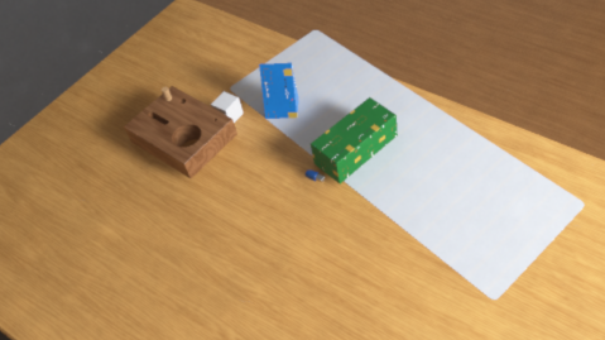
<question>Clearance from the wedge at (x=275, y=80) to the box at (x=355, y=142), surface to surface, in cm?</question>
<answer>approximately 9.4 centimetres</answer>
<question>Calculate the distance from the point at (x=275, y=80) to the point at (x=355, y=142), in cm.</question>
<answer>approximately 18.6 centimetres</answer>
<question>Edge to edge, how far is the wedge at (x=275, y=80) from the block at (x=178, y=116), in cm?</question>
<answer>approximately 5.3 centimetres</answer>
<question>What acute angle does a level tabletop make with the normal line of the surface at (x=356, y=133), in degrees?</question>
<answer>approximately 90 degrees</answer>
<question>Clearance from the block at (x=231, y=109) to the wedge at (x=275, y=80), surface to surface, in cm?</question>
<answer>approximately 4.0 centimetres</answer>
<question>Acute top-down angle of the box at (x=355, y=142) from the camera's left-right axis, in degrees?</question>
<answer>approximately 42 degrees</answer>
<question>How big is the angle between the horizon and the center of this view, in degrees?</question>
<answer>approximately 52 degrees</answer>
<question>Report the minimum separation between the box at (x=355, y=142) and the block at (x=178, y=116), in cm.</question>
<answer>approximately 14.9 centimetres</answer>
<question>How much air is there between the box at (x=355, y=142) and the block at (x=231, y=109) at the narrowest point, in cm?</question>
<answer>approximately 16.9 centimetres</answer>
